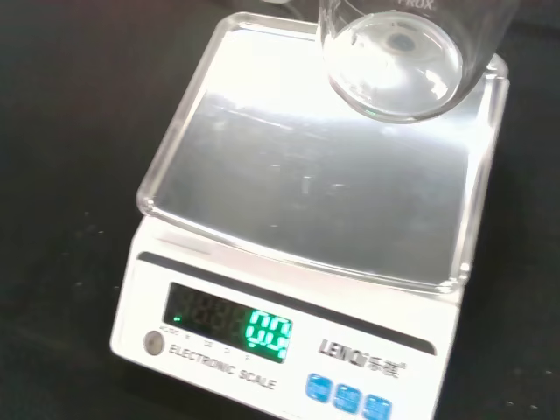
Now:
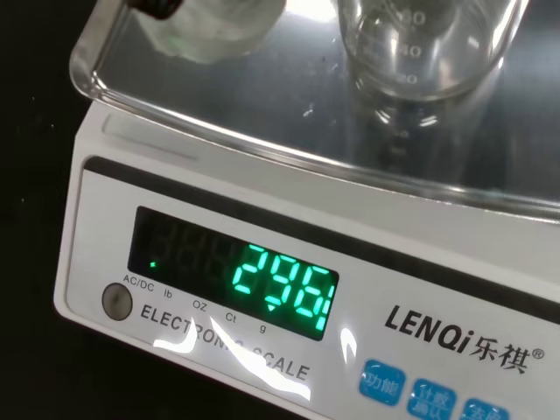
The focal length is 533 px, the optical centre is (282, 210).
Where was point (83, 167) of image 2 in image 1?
[137, 258]
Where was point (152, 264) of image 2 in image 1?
[178, 319]
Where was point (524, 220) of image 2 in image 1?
[392, 289]
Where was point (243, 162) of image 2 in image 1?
[236, 255]
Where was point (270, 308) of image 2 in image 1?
[252, 345]
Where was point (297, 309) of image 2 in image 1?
[268, 345]
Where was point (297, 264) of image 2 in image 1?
[268, 317]
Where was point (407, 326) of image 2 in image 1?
[331, 352]
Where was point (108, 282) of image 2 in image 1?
[149, 330]
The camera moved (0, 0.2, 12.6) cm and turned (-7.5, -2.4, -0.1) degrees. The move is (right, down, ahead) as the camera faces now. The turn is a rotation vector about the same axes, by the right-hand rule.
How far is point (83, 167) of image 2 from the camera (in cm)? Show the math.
Same point in image 1: (137, 258)
Lens distortion: small
With the camera's turn undone = (137, 258) rotated by (7.5, 2.4, 0.1) degrees = (161, 188)
Shift in x = 161 − 83 = 78 px
Pixels from centre = 161 − 282 = -121 px
Depth = (focal length × move right − pixels from centre × move ahead) ÷ shift = (533 × 0 − (-121) × 12.6) ÷ 78 = (0 − (-1524.6)) ÷ 78 = 1524.6 ÷ 78 = 19.5 cm
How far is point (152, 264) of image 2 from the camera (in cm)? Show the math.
Same point in image 1: (178, 319)
Lens distortion: small
With the camera's turn undone = (178, 319) rotated by (7.5, 2.4, 0.1) degrees = (203, 247)
Shift in x = 203 − 152 = 51 px
Pixels from centre = 203 − 282 = -79 px
Depth = (focal length × move right − pixels from centre × move ahead) ÷ shift = (533 × 0 − (-79) × 12.6) ÷ 51 = (0 − (-995.4)) ÷ 51 = 995.4 ÷ 51 = 19.5 cm
